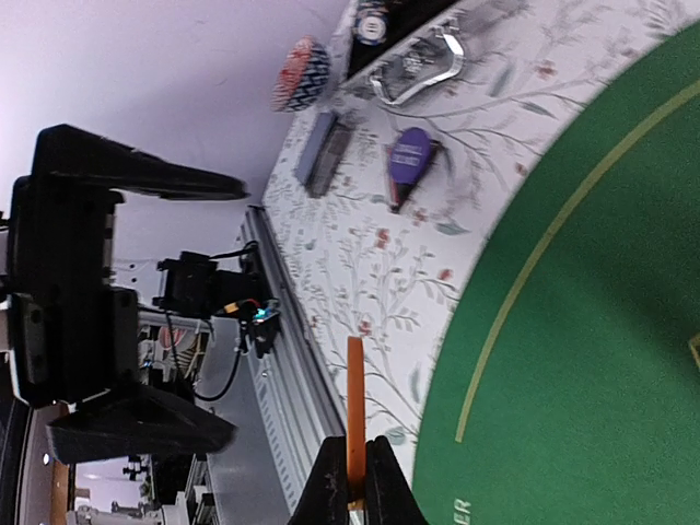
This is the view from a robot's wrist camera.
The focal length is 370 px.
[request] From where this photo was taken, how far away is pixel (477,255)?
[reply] 8.7 inches from the camera.
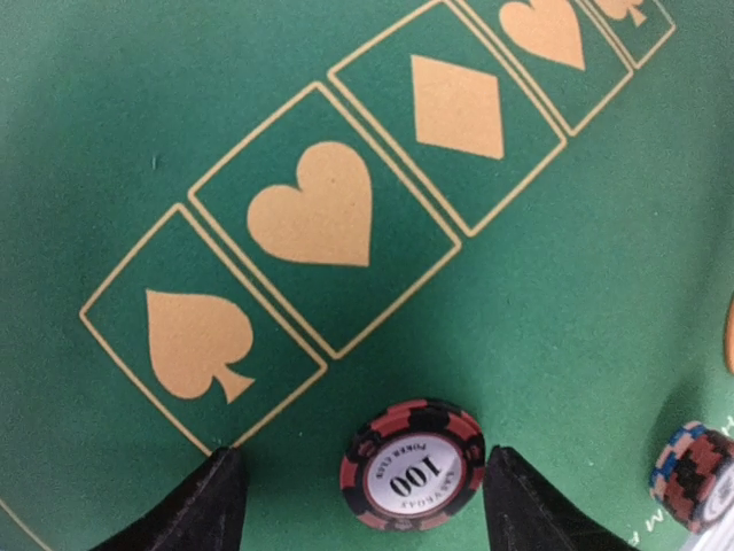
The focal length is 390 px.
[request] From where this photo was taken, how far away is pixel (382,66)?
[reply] 3.6 inches from the camera.
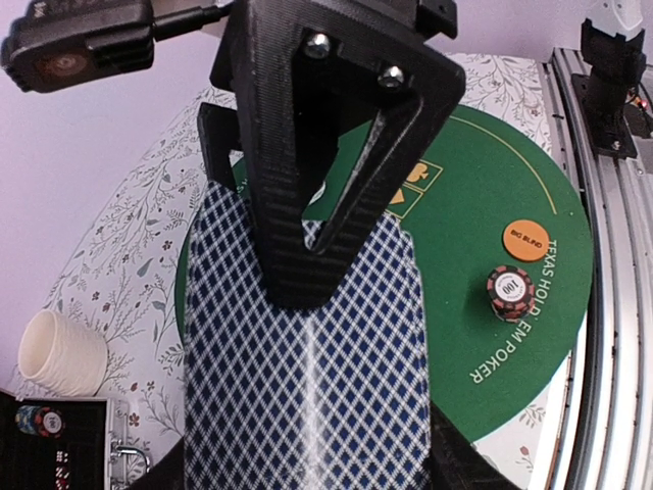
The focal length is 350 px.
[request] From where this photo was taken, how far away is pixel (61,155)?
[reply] 18.3 inches from the camera.
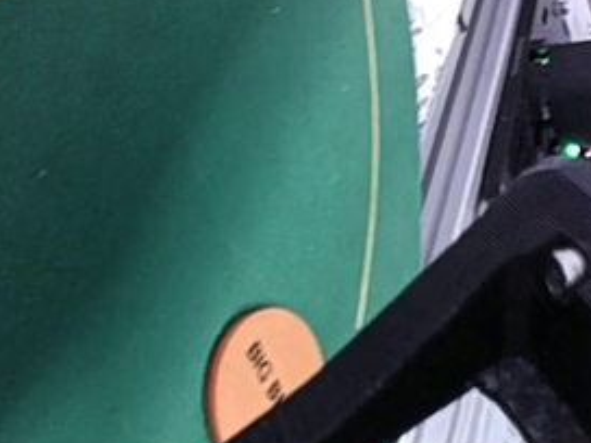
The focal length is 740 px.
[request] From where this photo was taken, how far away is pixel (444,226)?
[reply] 12.4 inches from the camera.
